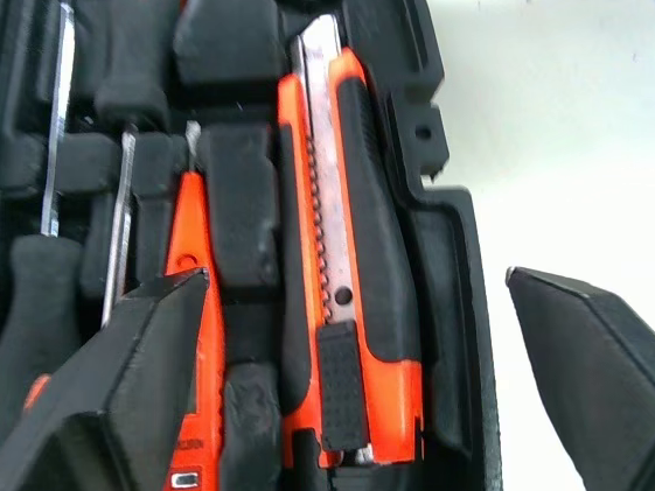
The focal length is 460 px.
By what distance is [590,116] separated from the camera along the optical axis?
0.558 feet

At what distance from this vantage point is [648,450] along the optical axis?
61 millimetres

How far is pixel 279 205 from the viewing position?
135mm

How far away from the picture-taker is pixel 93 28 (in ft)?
0.533

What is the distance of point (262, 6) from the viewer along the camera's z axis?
0.518 ft

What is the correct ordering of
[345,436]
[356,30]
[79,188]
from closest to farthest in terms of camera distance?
[345,436] → [79,188] → [356,30]

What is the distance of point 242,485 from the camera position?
109 mm

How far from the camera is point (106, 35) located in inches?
5.98

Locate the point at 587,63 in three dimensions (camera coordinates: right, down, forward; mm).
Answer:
(100, -70, 179)

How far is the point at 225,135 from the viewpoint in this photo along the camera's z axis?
0.141m

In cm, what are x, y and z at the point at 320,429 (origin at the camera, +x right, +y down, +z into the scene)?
(-0.2, 4.6, 11.2)

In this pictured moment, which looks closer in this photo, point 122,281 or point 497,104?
point 122,281

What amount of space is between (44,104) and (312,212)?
0.098 meters

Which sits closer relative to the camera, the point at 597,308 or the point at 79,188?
the point at 597,308

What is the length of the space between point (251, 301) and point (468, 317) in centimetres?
6.0

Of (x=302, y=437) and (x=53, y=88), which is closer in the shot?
(x=302, y=437)

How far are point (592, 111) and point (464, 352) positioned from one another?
0.370 feet

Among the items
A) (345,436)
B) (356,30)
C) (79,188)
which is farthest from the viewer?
(356,30)

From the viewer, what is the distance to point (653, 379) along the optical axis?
6.1 cm

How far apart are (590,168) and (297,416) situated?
0.131m

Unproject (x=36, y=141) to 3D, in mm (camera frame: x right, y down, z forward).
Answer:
(-88, -32, 139)

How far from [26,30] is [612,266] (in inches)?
8.21

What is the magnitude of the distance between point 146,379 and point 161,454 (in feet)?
0.048
